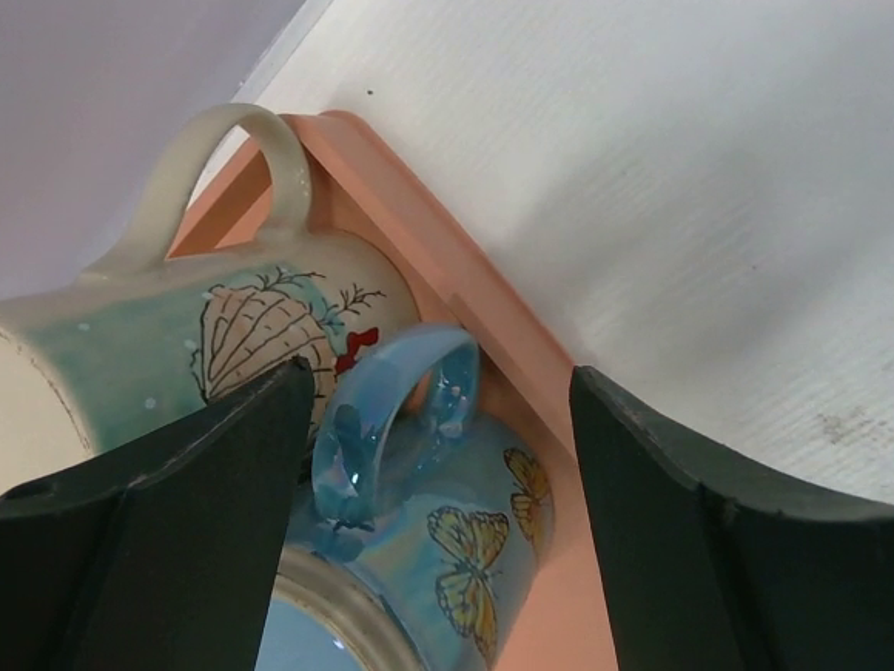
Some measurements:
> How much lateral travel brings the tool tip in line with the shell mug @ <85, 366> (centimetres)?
Roughly 7.7 cm left for the shell mug @ <85, 366>.
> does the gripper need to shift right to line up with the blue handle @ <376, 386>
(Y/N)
N
